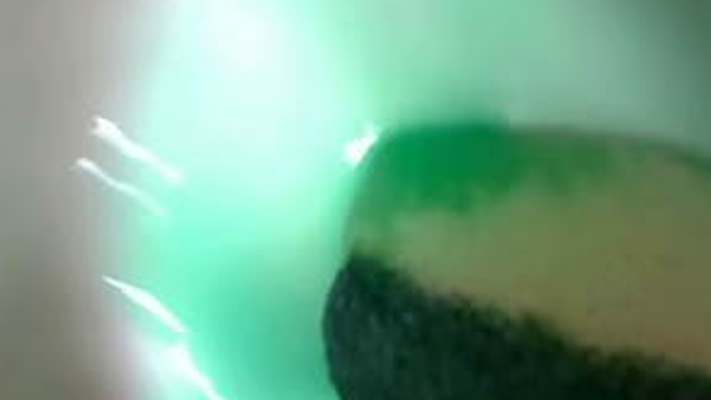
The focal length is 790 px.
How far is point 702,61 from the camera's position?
3.01 inches

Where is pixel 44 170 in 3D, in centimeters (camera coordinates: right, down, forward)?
(-2.9, -0.3, 8.1)

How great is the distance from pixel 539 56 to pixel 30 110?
0.048 m

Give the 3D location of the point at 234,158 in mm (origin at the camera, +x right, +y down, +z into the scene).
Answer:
(-11, -4, 81)

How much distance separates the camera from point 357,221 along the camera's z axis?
0.272ft

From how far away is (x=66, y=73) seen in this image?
0.078m

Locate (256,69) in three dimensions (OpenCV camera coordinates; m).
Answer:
(-0.009, -0.012, 0.077)

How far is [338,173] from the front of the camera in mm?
81

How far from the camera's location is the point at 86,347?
0.287 feet

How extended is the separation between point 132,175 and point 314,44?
2.2 cm

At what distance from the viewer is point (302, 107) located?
0.259ft

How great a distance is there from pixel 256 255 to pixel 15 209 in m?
0.023

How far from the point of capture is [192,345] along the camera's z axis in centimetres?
8.8

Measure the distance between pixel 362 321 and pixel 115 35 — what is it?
36mm

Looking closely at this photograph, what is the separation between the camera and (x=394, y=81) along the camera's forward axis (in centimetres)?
7.8

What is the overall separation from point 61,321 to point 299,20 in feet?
0.129

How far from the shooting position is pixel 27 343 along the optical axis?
87 mm

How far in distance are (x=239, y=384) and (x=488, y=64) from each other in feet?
0.144
